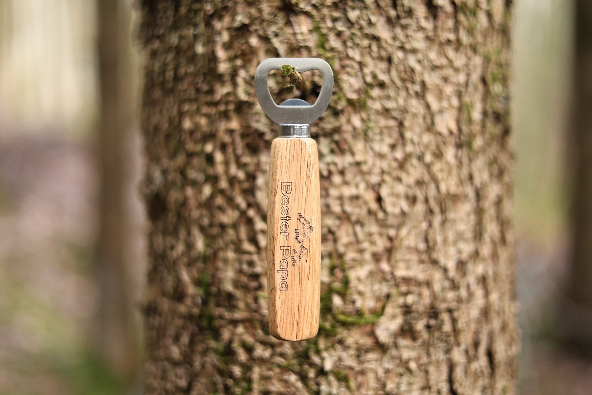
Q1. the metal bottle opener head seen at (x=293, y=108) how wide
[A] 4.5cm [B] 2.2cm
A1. [A] 4.5cm

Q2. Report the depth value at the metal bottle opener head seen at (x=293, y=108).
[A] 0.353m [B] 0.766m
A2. [A] 0.353m

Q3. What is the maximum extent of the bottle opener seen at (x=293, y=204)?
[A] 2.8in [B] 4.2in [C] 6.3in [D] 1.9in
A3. [C] 6.3in

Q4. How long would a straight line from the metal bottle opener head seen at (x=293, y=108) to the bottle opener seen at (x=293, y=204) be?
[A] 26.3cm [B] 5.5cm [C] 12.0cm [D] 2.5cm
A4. [B] 5.5cm

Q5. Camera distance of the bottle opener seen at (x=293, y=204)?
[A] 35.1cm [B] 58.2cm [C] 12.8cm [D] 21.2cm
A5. [A] 35.1cm

